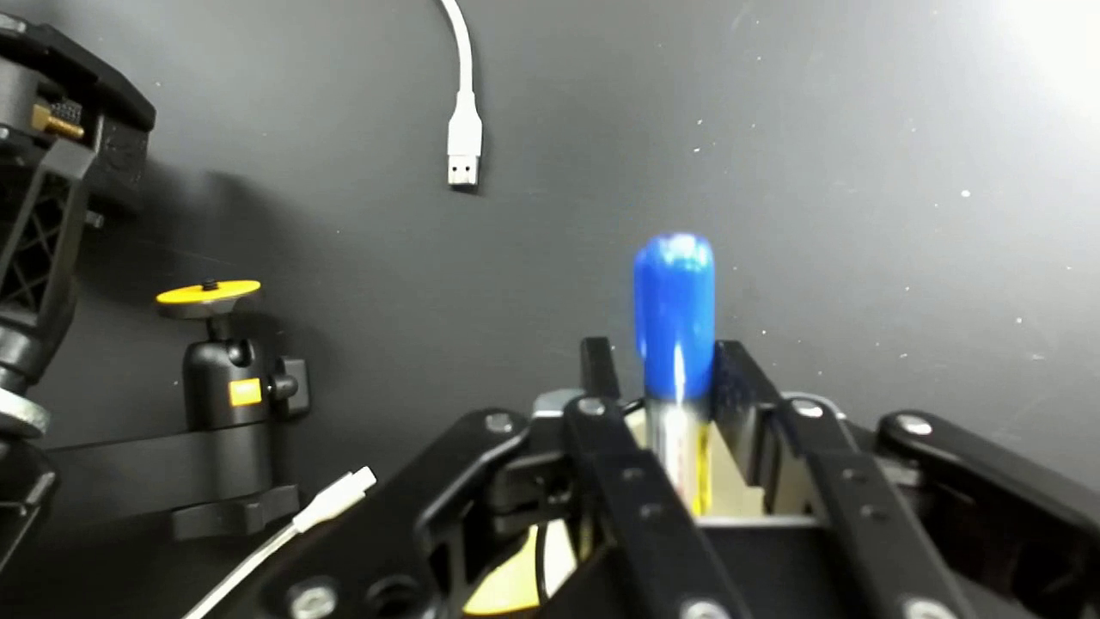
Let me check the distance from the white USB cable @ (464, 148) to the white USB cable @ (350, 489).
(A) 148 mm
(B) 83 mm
A
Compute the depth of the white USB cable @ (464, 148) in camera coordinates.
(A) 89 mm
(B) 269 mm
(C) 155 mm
B
